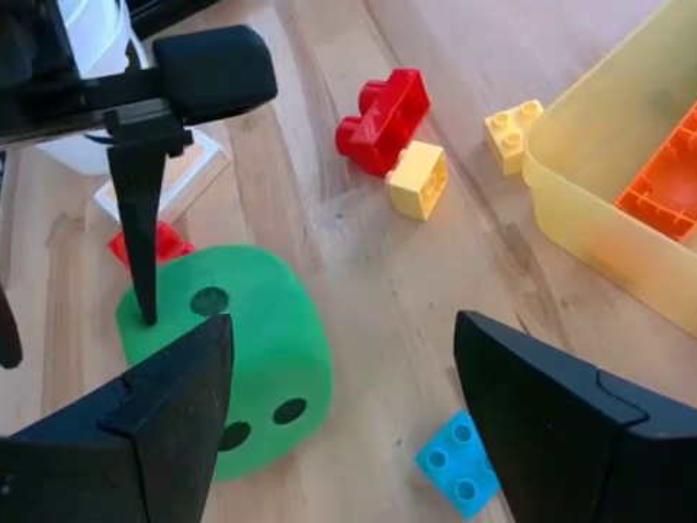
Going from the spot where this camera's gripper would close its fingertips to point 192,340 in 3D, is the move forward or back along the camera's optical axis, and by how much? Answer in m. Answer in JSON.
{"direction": "back", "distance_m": 0.022}

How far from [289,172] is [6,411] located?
258mm

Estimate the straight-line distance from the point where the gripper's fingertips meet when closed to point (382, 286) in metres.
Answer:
0.168

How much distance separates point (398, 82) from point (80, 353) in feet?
0.916

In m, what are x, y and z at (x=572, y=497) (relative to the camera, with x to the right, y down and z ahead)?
(0.032, 0.034, 0.070)

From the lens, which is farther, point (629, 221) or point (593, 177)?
point (593, 177)

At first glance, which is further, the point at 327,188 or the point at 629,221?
the point at 327,188

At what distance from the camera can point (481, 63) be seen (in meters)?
0.332

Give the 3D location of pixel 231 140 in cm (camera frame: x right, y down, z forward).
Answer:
(-9.2, -9.5, 36.5)

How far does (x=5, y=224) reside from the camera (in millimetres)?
397

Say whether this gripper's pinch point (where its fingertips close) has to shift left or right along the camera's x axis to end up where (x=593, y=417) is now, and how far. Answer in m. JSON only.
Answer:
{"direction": "right", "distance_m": 0.031}

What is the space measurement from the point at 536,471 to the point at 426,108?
0.279 metres

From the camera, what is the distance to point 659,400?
0.228 feet

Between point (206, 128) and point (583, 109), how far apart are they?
0.894 ft

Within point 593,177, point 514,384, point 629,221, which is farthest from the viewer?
point 593,177

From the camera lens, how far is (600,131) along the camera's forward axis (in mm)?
263

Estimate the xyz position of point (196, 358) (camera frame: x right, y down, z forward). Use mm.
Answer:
(-26, 17, 79)

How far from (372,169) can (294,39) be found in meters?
0.171

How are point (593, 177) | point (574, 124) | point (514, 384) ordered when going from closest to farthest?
point (514, 384) → point (574, 124) → point (593, 177)

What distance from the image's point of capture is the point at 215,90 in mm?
154

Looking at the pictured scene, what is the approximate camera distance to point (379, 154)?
292mm

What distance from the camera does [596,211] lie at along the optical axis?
0.660ft

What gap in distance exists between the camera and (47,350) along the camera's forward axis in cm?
32.0

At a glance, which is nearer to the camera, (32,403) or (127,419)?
(127,419)

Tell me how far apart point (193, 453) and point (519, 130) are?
0.840ft

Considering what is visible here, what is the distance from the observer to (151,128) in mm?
157

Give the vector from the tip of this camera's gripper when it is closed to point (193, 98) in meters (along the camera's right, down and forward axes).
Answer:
(-0.052, -0.072, 0.043)
